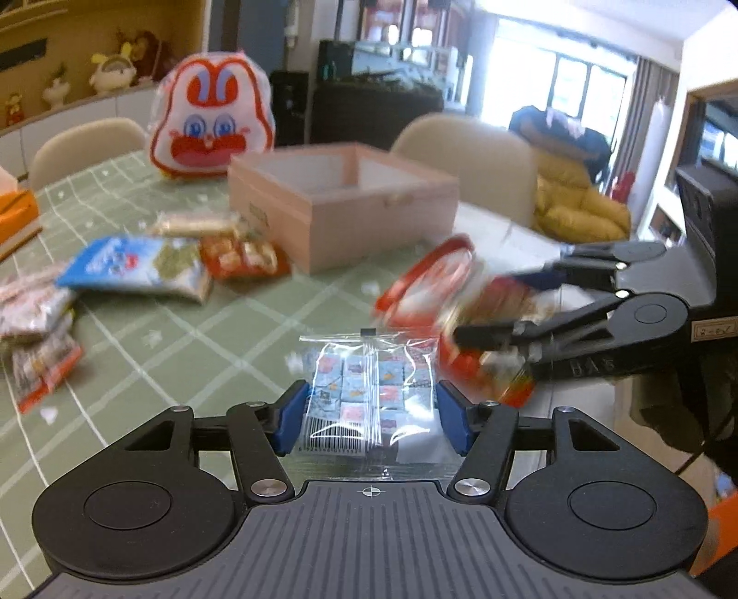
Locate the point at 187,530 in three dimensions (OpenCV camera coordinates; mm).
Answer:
(-31, 39, 44)

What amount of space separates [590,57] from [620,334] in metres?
4.998

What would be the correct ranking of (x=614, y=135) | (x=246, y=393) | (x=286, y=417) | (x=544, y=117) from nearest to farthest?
1. (x=286, y=417)
2. (x=246, y=393)
3. (x=544, y=117)
4. (x=614, y=135)

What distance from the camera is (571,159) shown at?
1.885 meters

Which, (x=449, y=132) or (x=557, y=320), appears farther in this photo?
(x=449, y=132)

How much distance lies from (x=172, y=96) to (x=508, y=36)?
485.3cm

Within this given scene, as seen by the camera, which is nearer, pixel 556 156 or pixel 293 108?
pixel 556 156

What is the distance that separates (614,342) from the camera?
12.3 cm

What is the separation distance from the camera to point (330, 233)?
0.934 ft

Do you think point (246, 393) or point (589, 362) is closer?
point (589, 362)

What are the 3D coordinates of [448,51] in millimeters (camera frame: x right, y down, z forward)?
(490, -1567, 1679)

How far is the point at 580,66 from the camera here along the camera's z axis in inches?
118.66

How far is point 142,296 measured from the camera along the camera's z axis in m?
0.245

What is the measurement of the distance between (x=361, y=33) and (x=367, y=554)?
3079 millimetres

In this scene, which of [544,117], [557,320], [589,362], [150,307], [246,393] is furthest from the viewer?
[544,117]

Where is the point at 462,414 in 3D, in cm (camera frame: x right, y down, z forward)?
(2.9, 3.5, 10.3)

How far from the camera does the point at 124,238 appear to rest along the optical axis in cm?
27.7

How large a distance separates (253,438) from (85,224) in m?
0.479

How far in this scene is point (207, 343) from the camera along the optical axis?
216 mm

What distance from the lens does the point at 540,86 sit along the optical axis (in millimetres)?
3441

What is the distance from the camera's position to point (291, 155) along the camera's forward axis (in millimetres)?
421

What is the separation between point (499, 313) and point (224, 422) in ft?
0.588

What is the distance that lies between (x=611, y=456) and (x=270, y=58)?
10.170 feet
